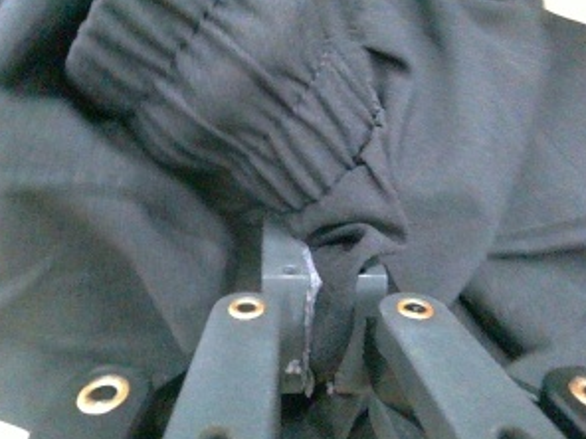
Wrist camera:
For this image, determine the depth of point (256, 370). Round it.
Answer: 6 cm
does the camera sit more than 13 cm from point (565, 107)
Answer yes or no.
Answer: Yes
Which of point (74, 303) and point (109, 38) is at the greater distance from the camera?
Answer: Point (74, 303)
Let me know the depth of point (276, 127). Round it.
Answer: 9 cm
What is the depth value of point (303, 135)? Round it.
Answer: 9 cm
